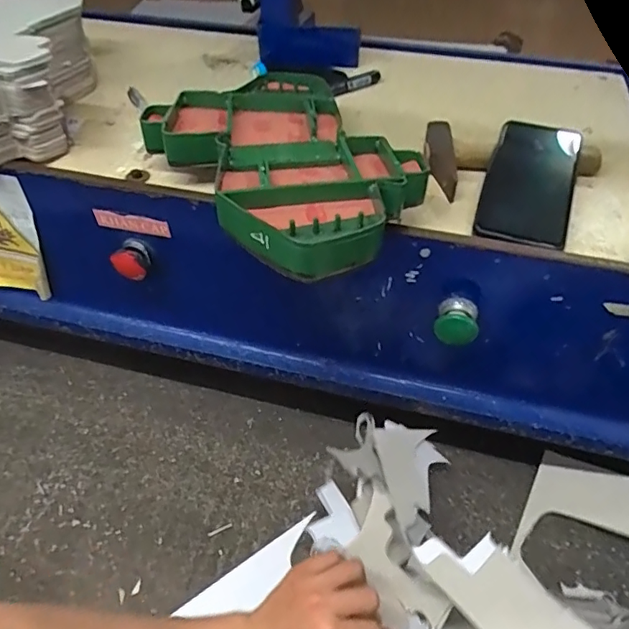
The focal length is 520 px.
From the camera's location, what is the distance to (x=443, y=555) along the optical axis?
1.518ft

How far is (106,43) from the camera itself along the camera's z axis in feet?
2.381

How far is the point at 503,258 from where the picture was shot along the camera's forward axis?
0.427m

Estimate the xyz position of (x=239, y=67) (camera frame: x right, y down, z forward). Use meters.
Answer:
(-0.105, -0.347, 0.731)

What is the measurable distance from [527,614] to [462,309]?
0.841ft

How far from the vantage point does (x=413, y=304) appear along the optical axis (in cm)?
49.4

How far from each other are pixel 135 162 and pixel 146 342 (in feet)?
0.691

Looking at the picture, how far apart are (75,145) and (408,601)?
0.577 meters

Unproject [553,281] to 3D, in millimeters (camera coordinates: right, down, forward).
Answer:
(198, -28, 431)

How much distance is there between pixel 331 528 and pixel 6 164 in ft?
1.576

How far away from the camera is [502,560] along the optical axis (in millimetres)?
454

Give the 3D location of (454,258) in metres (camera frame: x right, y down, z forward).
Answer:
(0.120, -0.047, 0.443)

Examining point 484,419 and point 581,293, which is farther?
point 484,419

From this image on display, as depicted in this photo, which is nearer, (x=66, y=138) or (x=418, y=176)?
(x=418, y=176)

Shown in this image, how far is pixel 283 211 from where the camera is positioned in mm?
393

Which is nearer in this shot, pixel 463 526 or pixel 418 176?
pixel 418 176

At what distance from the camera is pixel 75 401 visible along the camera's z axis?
27.54 inches

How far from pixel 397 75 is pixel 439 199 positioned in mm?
266

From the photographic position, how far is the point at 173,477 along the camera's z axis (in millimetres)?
633

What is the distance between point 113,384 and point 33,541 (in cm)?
21.3

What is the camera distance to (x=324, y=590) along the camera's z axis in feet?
1.424

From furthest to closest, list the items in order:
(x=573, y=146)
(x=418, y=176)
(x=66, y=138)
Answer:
(x=66, y=138)
(x=573, y=146)
(x=418, y=176)

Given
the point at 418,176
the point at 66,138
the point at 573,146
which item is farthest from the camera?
the point at 66,138
